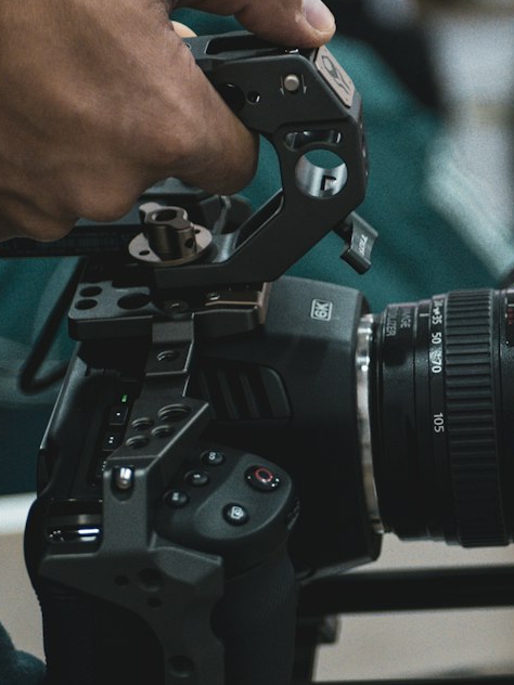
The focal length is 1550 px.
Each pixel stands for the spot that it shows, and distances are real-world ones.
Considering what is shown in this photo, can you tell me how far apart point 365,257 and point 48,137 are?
162mm

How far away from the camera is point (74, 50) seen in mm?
566

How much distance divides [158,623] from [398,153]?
974 millimetres

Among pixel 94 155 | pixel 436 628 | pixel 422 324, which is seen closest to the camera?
pixel 94 155

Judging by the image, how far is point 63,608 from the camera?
601 mm

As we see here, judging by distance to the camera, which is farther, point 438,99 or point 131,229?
point 438,99

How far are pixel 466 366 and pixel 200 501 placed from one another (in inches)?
5.6

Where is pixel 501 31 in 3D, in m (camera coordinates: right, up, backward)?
(0.68, 0.87, -4.29)

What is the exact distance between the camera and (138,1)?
58 cm

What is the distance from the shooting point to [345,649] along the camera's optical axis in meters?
1.10

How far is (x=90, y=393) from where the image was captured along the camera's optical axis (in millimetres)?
657

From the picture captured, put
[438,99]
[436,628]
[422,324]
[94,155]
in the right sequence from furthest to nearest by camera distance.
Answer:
[438,99] → [436,628] → [422,324] → [94,155]

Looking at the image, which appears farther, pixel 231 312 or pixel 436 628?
pixel 436 628

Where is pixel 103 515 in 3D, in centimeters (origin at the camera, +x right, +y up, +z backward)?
(-6, -6, -58)

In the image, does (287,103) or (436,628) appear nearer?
(287,103)

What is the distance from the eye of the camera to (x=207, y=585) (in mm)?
575

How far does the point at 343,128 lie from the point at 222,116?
0.17ft

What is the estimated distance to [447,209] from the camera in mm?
1464

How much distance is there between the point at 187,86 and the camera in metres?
0.59

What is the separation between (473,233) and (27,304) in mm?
421

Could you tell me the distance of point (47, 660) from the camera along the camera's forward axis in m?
0.62

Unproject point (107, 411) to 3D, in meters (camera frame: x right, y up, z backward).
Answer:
(-0.06, -0.03, -0.65)

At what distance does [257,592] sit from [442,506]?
112mm
